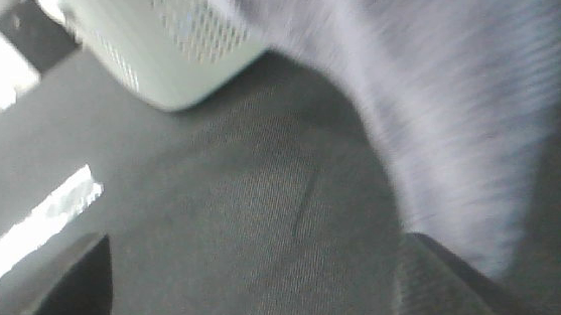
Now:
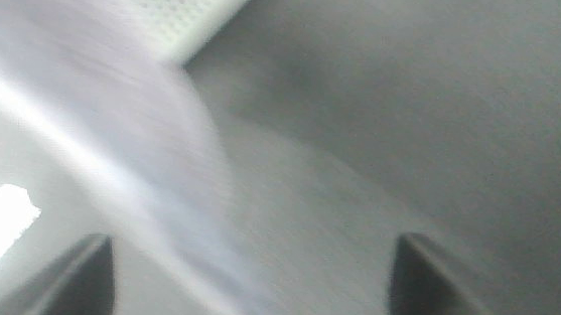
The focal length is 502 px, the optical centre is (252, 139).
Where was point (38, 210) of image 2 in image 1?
[101, 189]
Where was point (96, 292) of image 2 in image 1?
on the gripper
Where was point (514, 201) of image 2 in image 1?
out of view
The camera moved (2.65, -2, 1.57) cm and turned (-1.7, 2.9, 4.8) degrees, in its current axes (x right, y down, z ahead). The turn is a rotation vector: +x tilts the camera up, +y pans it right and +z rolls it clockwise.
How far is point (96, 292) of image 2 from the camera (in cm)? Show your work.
Match in image 1: it moves with the camera, so can't triangulate
Estimated depth ≈ 10.6 cm
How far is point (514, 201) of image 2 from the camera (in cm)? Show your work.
Match in image 1: out of view, so can't triangulate
Estimated depth ≈ 28.1 cm
